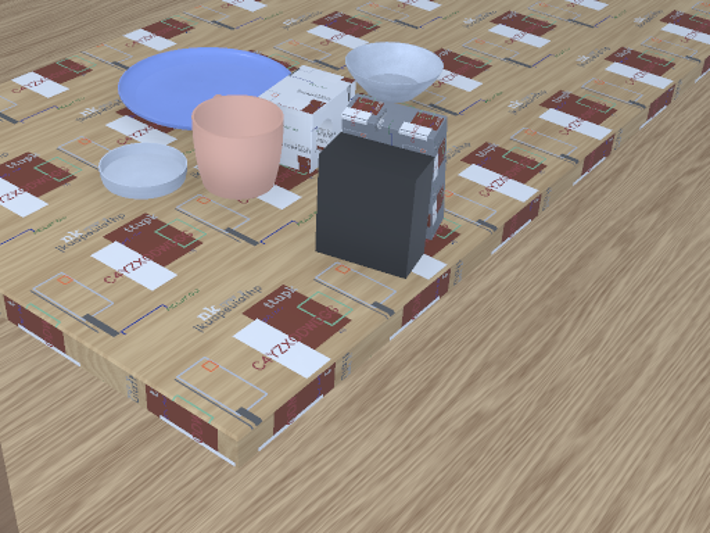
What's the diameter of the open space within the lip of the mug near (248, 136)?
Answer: 77mm.
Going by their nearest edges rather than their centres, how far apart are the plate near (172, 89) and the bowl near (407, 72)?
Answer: 55mm.
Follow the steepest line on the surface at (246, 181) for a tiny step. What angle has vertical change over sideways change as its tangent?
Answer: 81 deg.
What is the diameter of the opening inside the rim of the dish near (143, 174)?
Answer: 76mm.
